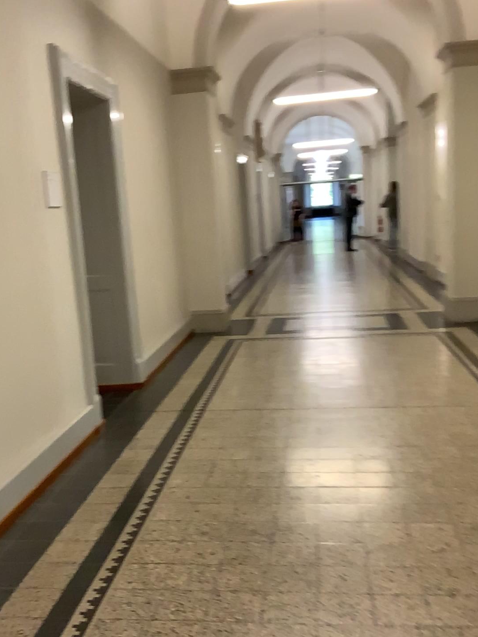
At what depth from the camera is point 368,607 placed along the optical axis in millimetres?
2577

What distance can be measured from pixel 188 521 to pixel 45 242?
1.87 metres

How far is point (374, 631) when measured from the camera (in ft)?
8.00

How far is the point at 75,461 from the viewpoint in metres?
4.28

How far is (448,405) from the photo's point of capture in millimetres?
4943

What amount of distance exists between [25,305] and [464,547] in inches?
98.2

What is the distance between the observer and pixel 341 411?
491 centimetres

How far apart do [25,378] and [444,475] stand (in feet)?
7.48

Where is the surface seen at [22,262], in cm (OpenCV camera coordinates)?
(-117, -30, 384)

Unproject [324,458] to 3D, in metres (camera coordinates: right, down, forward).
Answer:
(0.49, 0.80, 4.07)

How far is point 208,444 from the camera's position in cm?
439

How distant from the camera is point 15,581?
289cm

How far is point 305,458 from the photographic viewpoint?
4089 mm

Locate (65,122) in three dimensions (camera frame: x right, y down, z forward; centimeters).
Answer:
(-113, -127, 461)

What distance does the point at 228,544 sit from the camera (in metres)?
3.10

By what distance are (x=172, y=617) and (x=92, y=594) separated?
0.38 meters
